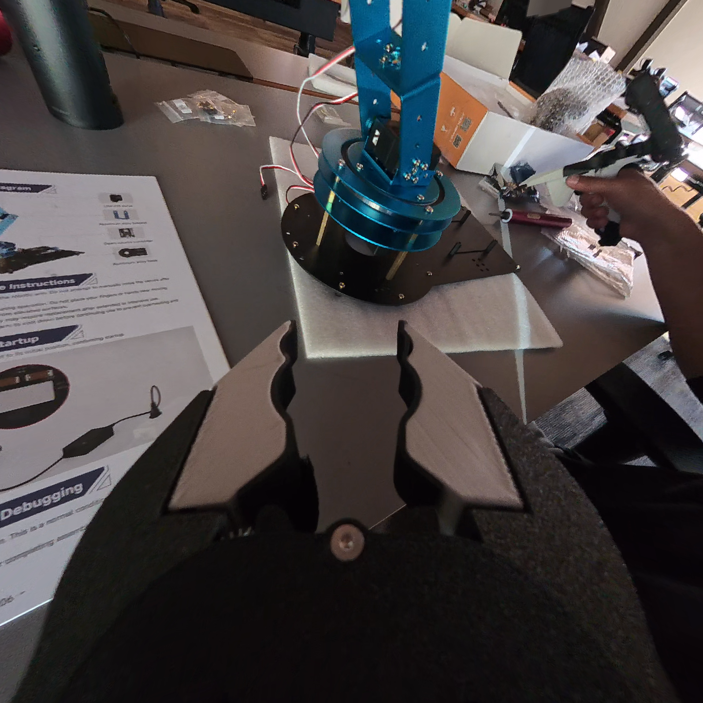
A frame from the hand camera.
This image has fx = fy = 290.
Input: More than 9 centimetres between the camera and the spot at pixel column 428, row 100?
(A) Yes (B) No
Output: A
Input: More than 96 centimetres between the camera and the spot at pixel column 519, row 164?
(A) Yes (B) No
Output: B
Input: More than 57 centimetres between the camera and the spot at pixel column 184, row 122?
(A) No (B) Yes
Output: A
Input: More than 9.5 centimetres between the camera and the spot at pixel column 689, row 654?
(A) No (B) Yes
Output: B
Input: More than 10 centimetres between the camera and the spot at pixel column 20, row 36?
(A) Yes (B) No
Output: A
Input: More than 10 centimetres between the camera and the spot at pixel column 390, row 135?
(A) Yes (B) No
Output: A
